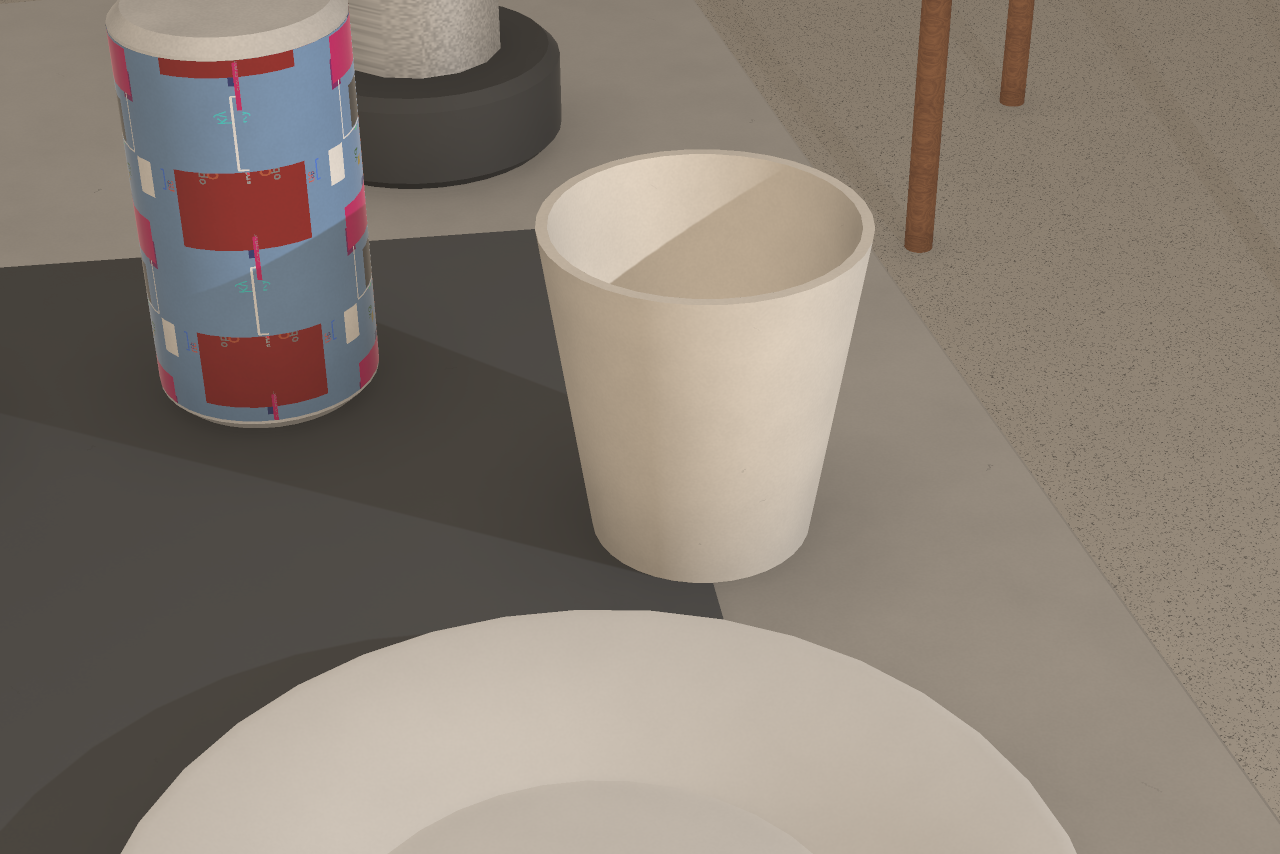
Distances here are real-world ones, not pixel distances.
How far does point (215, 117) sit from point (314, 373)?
85mm

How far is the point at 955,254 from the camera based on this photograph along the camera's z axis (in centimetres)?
204.2

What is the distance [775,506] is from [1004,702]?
77mm

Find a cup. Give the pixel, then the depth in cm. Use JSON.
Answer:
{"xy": [703, 376], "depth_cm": 49.7}

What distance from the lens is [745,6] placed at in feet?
8.537

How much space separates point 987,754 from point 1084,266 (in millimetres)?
1619

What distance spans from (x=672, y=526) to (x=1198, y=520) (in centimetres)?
121.2

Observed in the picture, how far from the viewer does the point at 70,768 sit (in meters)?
0.484

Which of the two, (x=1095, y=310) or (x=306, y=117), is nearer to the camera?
(x=306, y=117)

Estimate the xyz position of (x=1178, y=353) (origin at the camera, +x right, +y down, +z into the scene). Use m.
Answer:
(0.490, -0.067, 1.879)

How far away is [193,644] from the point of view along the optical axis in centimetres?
52.3

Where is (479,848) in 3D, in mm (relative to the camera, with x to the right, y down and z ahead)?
(-35, 93, 455)

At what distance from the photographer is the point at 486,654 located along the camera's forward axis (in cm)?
49.2

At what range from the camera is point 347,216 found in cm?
58.7

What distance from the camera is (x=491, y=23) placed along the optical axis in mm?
749

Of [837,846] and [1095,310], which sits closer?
[837,846]

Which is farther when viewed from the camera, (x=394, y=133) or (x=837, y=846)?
(x=394, y=133)

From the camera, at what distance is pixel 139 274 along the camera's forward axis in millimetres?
688
